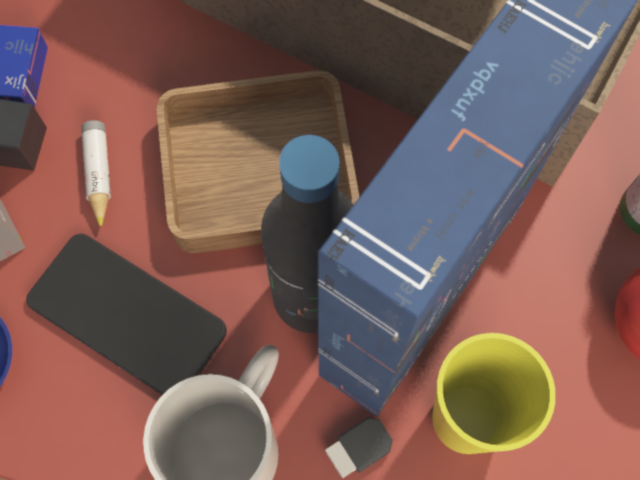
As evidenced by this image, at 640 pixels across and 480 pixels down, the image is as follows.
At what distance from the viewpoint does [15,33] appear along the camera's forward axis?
69.6 centimetres

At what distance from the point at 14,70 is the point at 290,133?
22.1cm

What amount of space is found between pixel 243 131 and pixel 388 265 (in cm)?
34.8

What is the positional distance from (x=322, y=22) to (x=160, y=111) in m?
0.14

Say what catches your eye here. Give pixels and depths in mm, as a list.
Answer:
- phone [126,314]: 639 mm
- tray [241,152]: 690 mm

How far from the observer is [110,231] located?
670mm

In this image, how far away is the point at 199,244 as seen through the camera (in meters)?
0.65

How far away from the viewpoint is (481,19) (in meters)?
0.73

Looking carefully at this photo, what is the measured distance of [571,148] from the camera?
623 mm

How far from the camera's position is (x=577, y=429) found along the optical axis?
2.030ft

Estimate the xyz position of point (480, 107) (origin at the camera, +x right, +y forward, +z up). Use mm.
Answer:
(74, 400, 61)

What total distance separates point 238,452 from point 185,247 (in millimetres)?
156

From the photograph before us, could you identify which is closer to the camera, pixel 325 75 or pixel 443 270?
pixel 443 270

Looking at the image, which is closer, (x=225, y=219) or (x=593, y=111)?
(x=593, y=111)

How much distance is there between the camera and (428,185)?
387 millimetres

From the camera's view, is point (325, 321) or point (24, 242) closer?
point (325, 321)

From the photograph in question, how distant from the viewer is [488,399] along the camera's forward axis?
0.62m

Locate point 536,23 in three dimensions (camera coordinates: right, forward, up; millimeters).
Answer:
(103, 416, 103)
